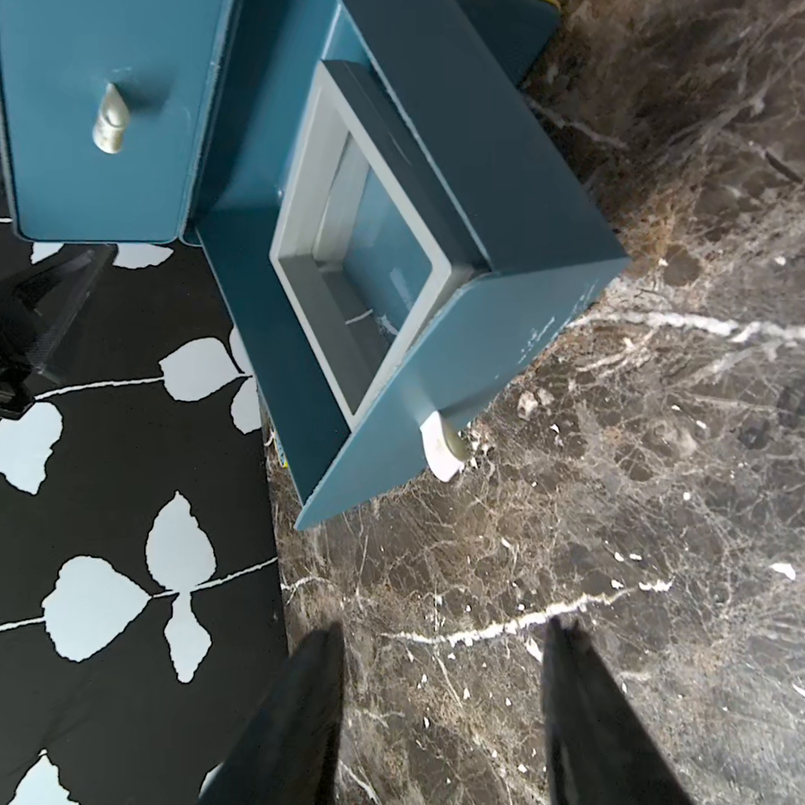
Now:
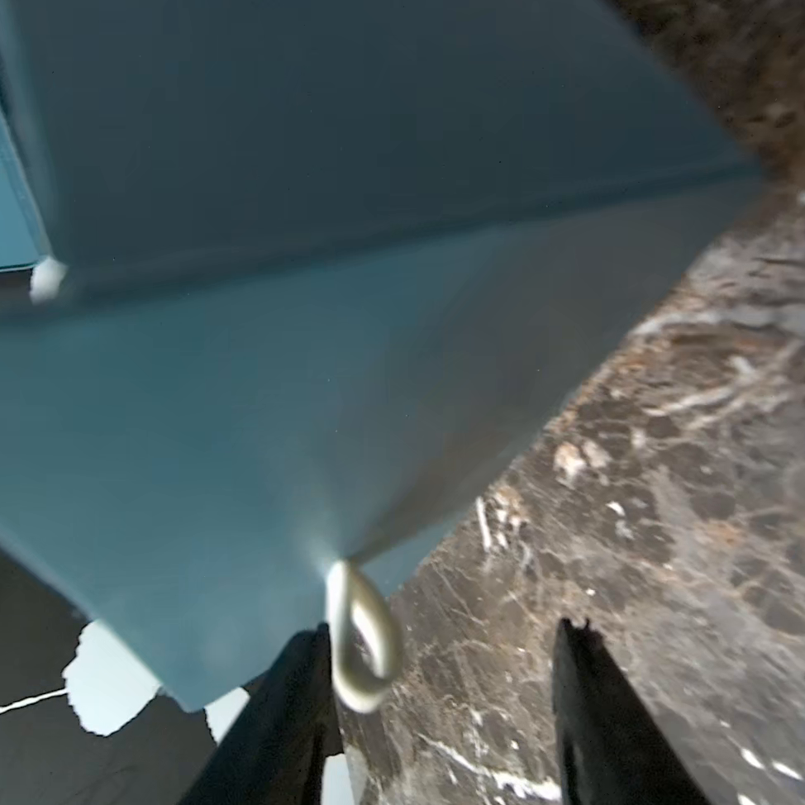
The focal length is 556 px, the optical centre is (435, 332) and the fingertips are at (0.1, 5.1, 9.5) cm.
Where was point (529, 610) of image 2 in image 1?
[489, 507]
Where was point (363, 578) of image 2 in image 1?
[453, 418]
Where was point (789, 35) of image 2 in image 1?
[659, 184]
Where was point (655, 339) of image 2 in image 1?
[585, 328]
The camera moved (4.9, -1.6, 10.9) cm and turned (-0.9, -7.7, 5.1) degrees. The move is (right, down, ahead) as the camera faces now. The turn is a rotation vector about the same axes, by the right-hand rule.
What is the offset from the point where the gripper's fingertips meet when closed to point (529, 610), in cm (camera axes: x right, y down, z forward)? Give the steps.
Same point in image 1: (489, 507)
Lens distortion: small
With the camera's turn undone = (489, 507) rotated by (0.9, 7.7, -5.1) degrees = (581, 493)
Parallax in y = 493 - 610 = -117 px
Pixels from centre = 493 - 332 = 161 px
Depth = (focal length * move down - pixels from centre * move ahead) / parallax = (556 * (-1.6) - 161 * 10.9) / (-117) = (-889.6 - 1754.9) / (-117) = -2644.5 / (-117) = 22.6 cm
Right of the camera ~ 3.8 cm
Down from the camera ~ 10.5 cm
From the fingertips = (right, down, depth) - fingertips = (3.8, 10.5, 22.6) - (0.1, 5.1, 9.5) = (3.7, 5.4, 13.1) cm
Would the fingertips close on that exact spot? no
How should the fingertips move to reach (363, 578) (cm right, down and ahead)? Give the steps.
Same point in image 1: (453, 418)
Lens distortion: small
With the camera's turn undone = (453, 418) rotated by (0.9, 7.7, -5.1) degrees = (536, 405)
Parallax in x = 536 - 363 = 173 px
Pixels from centre = 536 - 435 = 101 px
Depth = (focal length * move right - pixels from centre * move ahead) / parallax = (556 * 4.9 - 101 * 10.9) / 173 = (2724.4 - 1100.9) / 173 = 1623.5 / 173 = 9.4 cm
Right of the camera ~ -1.2 cm
Down from the camera ~ 3.9 cm
From the fingertips = (right, down, depth) - fingertips = (-1.2, 3.9, 9.4) - (0.1, 5.1, 9.5) = (-1.3, -1.2, -0.1) cm
Would the fingertips close on that exact spot? maybe
